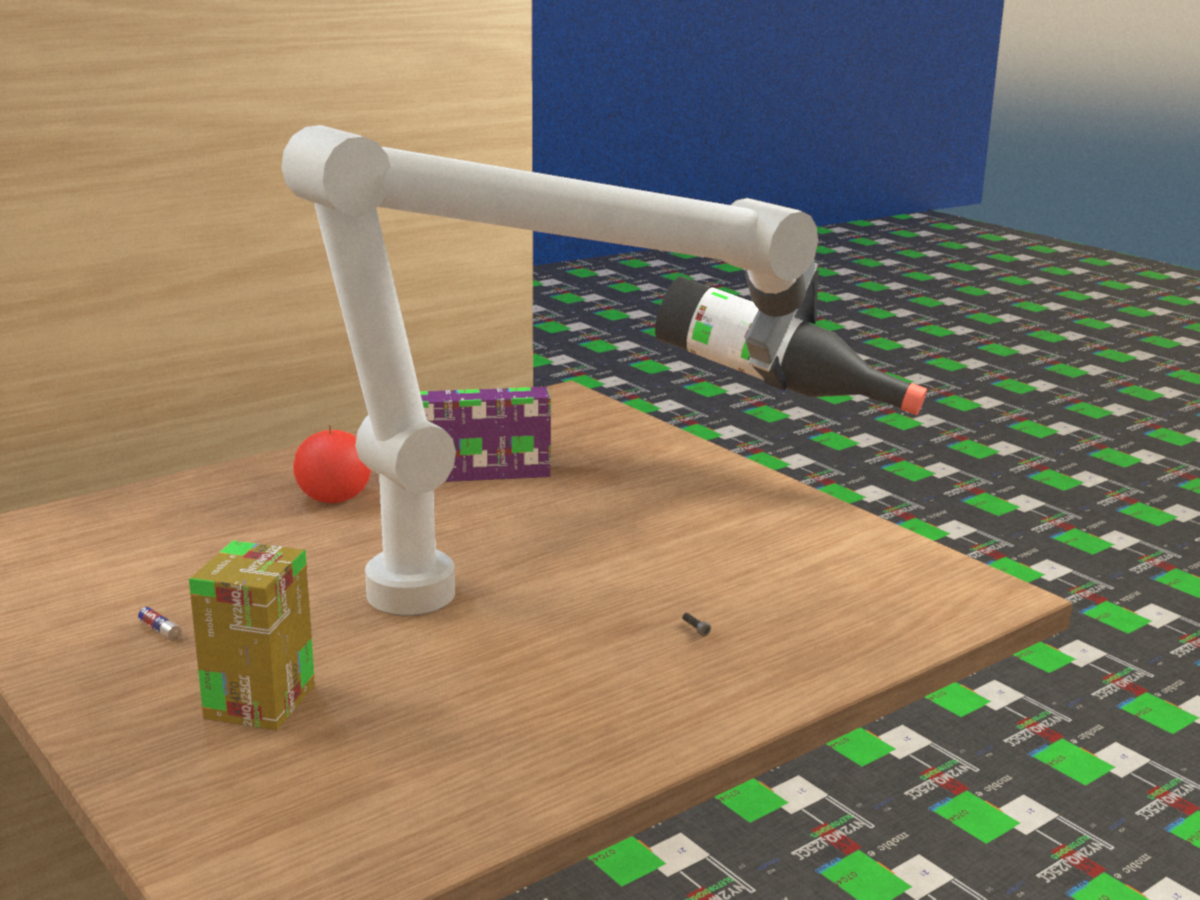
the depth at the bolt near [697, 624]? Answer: 1.26 metres.
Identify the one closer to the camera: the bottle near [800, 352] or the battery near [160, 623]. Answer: The battery.
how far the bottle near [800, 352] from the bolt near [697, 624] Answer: 0.39 metres.
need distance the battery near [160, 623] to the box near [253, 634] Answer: 0.20 metres.
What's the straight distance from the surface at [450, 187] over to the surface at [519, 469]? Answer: 0.49 metres.
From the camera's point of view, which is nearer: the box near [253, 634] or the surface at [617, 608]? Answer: The box near [253, 634].
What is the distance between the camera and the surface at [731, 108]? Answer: 5.56 metres.
